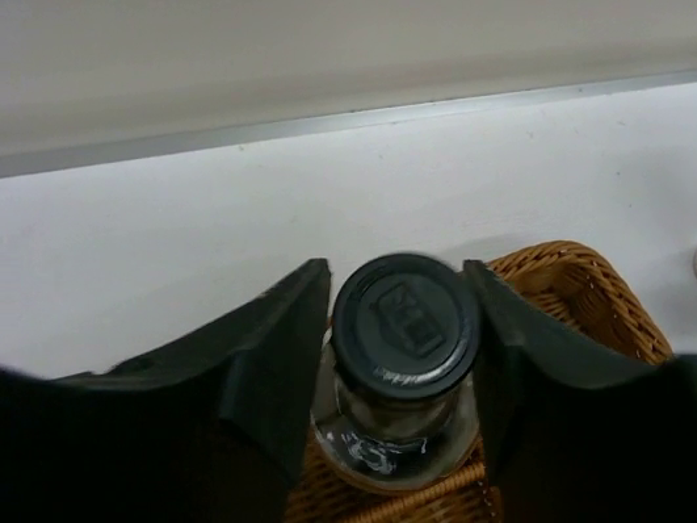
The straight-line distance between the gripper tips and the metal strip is 39 cm.
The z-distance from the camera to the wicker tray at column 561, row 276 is 35 cm.
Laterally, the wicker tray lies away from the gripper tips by 11 cm to the right.
